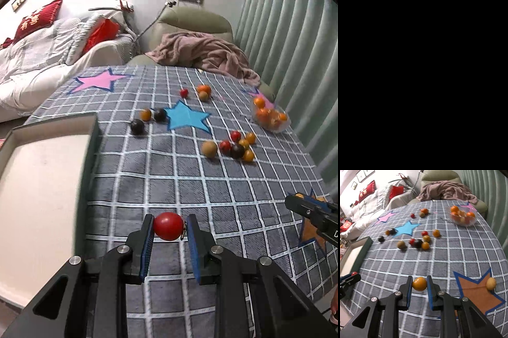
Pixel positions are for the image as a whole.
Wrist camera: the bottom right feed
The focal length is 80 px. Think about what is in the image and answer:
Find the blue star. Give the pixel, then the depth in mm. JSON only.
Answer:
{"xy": [407, 227], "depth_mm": 323}

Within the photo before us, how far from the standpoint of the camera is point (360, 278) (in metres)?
0.137

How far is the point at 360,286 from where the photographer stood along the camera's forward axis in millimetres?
181

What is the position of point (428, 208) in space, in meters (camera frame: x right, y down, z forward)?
(0.029, -0.275, 0.427)

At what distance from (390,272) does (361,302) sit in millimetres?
141

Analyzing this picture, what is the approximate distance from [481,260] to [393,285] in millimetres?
232

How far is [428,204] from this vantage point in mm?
481

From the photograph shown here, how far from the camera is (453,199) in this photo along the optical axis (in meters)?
0.683

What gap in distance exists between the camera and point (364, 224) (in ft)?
3.808

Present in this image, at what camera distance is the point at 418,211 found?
1.406ft

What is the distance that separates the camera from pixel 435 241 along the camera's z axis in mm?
236

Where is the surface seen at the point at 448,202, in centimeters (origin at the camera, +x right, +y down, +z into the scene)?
(17.9, -35.8, 45.6)

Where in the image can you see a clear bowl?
[463,217]

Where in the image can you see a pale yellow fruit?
[491,283]

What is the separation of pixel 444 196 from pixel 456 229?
0.768 meters

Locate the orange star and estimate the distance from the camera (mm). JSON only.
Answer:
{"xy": [475, 294], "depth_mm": 123}

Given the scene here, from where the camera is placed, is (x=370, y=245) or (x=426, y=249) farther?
(x=370, y=245)

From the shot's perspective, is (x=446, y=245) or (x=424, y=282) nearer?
(x=424, y=282)

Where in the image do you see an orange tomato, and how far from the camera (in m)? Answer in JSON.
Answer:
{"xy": [420, 283], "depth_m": 0.101}

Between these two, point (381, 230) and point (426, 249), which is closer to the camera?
point (426, 249)

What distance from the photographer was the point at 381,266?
21.5 centimetres

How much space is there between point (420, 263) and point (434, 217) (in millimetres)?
242
